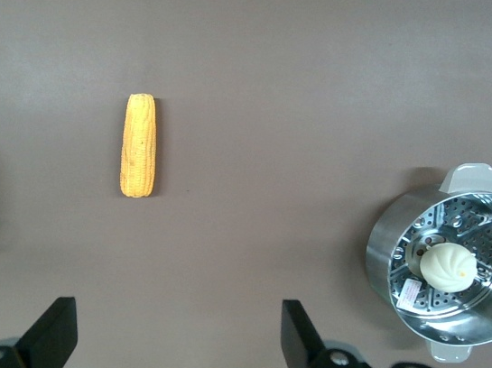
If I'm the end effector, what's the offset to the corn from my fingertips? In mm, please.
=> Left by 80 millimeters, then up by 90 millimeters, then forward by 357 millimeters
